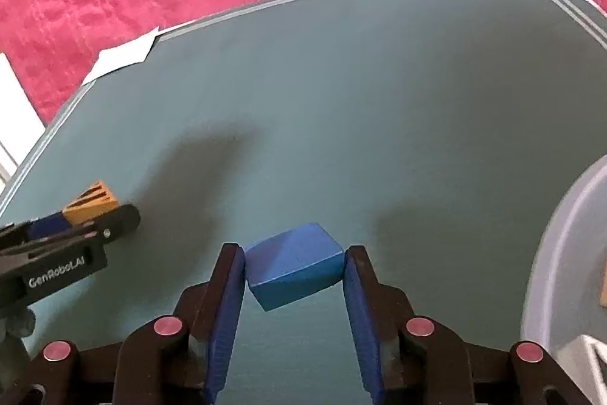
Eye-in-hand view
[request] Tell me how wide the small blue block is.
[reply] 31 mm
